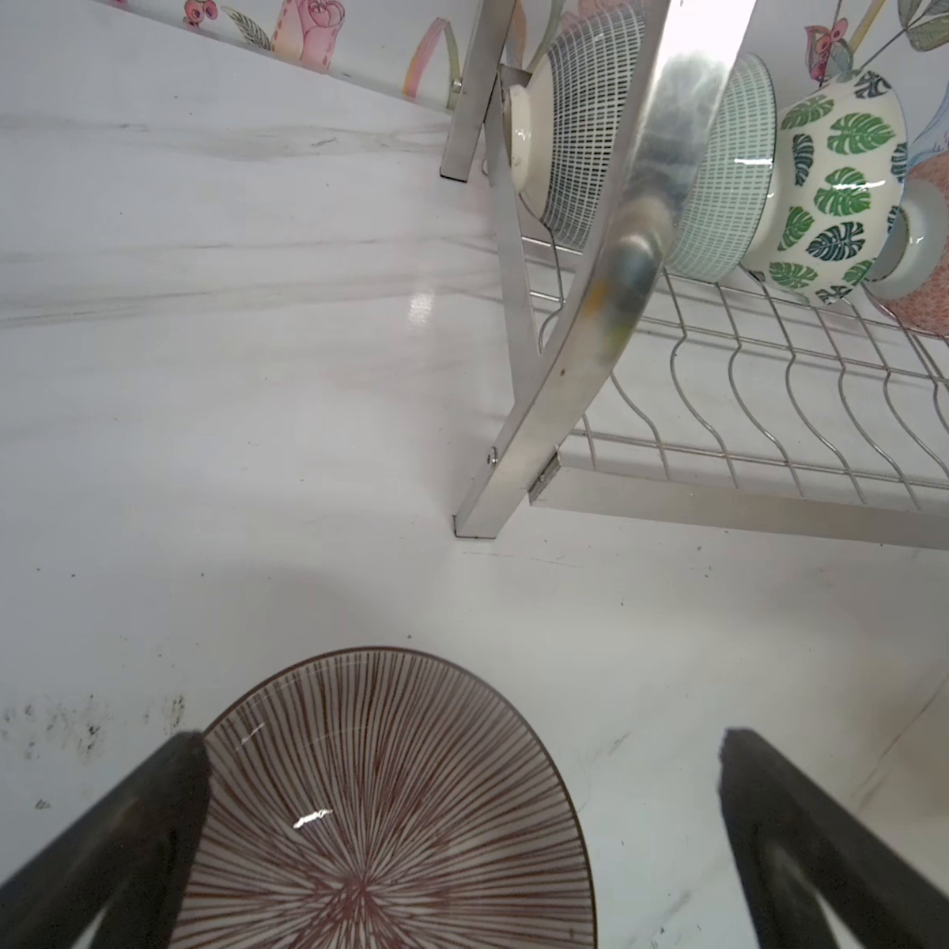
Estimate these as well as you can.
Prompt: Turning the photo upside down by flipping it top to bottom, on which side would the green-leaf bowl at 840,180 appear, right or left?
Response: right

Prompt: Would the left arm have the shorter reach to the green-leaf bowl at 840,180, if arms stood at the photo's left and right edges?
Response: no

